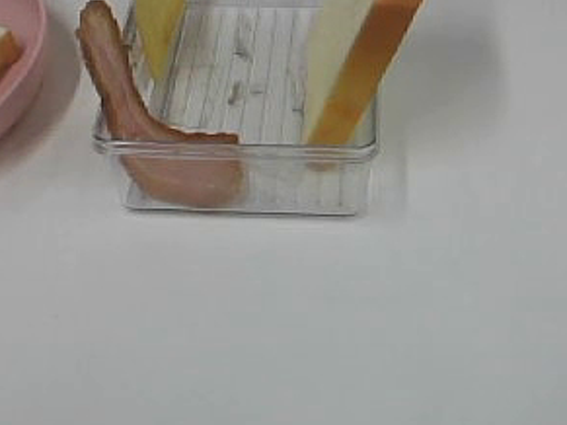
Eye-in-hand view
### What distance separates the spot at (341, 310) from the camera? Use cm. Round it. Return JSON.
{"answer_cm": 44}

### Less than 20 cm between the lens and the spot at (363, 420)? Return JSON.
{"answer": false}

### Judging from the image, how far is the spot at (279, 320) from the spot at (75, 119)? Use cm. Round it. Return JSON.
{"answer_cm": 18}

### Find the distance between the spot at (75, 119) and the camera. Use cm. Round it. Return JSON.
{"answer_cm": 53}

### Guess how far the spot at (279, 320) is from the lens. Use cm. Round it. Return JSON.
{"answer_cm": 43}

### Estimate the camera's range to the spot at (410, 170). Use cm. Round it. Return JSON.
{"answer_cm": 50}

### Estimate how far from the lens the spot at (299, 365) is. Use cm. Round it. Return JSON.
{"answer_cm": 42}

